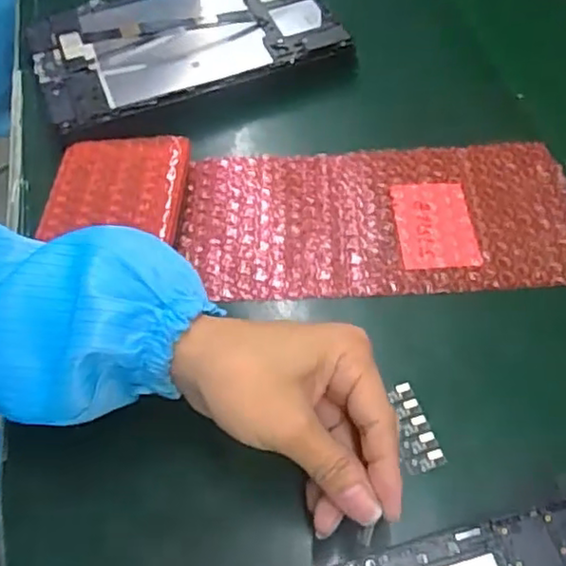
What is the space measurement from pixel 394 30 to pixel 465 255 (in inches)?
23.90

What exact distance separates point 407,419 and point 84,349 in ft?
0.58

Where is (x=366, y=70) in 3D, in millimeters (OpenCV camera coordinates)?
(121, -310, 921)

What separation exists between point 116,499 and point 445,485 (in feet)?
0.62

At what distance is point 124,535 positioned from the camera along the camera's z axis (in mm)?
321

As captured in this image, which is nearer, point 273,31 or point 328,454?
point 328,454

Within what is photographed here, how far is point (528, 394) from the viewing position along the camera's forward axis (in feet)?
1.27

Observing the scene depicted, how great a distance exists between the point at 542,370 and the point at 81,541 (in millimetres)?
276

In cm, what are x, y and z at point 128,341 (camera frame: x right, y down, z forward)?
(-6.7, 2.5, 27.8)

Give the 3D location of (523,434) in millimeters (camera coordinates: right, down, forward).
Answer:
(145, 91, 386)

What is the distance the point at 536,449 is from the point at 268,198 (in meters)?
0.23

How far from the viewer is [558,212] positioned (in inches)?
16.43

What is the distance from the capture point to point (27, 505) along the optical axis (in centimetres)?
32.8

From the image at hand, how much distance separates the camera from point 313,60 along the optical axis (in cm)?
48.5

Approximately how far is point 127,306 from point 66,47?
318mm

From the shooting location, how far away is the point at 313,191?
437 mm

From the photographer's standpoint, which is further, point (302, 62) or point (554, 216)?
point (302, 62)

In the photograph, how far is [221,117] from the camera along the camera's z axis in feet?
1.61

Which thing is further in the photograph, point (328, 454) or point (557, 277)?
point (557, 277)

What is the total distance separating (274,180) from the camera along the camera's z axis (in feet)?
1.45

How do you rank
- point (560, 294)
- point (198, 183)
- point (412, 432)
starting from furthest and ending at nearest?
point (198, 183)
point (560, 294)
point (412, 432)

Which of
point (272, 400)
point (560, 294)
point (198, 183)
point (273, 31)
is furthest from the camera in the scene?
point (273, 31)

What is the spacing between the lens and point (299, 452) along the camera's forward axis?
273 millimetres
